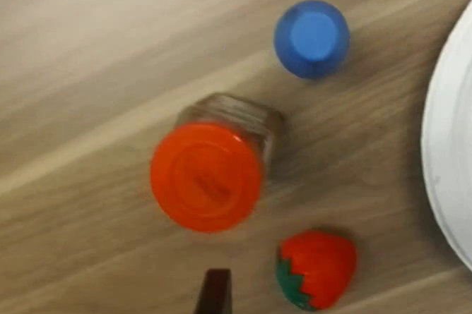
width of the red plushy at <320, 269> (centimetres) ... 4.5
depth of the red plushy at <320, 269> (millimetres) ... 282
